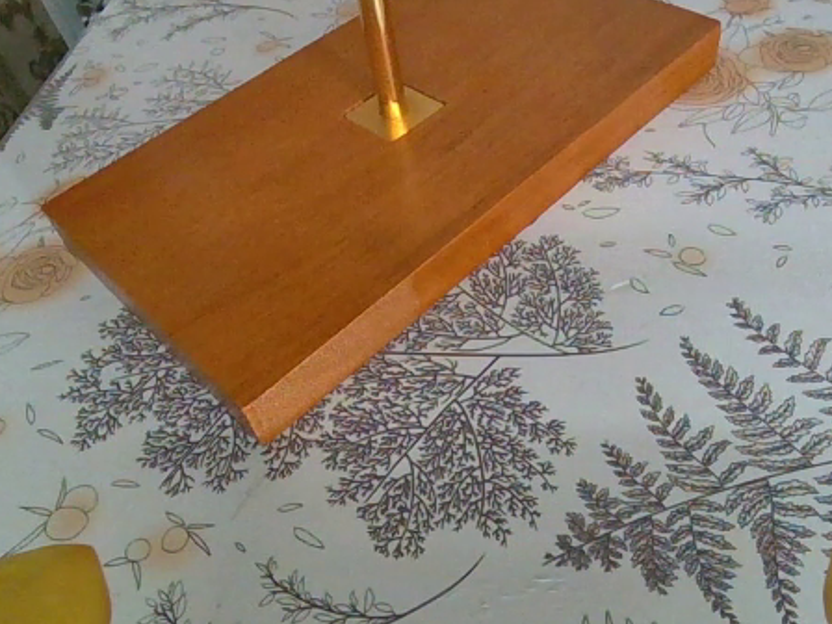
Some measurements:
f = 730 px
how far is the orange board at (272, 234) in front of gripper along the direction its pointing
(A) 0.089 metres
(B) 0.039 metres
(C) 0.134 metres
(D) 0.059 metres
(C)
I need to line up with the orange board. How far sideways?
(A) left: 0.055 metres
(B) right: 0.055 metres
(A)
